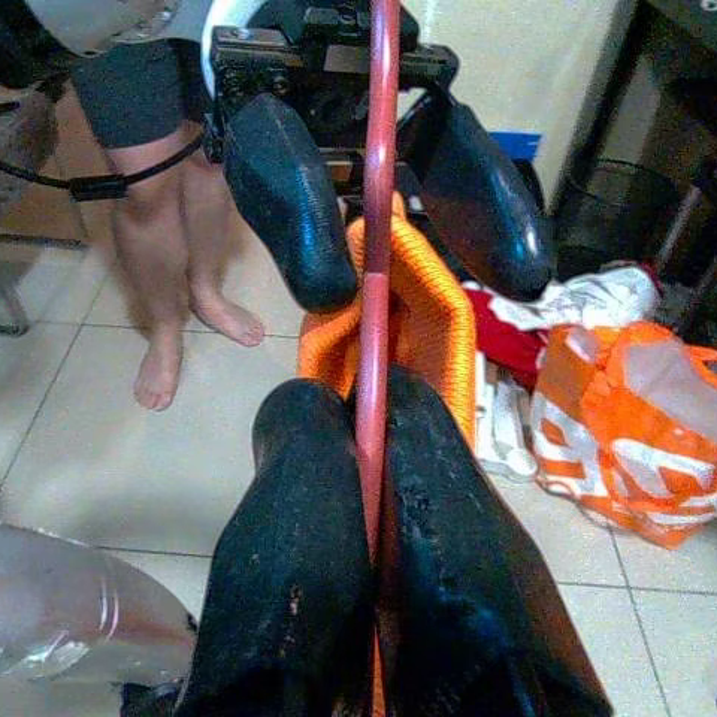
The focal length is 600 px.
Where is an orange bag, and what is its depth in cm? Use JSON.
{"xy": [652, 433], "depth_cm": 84.7}
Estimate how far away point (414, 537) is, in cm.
6.4
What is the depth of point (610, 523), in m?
1.00
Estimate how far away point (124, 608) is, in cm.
43.7
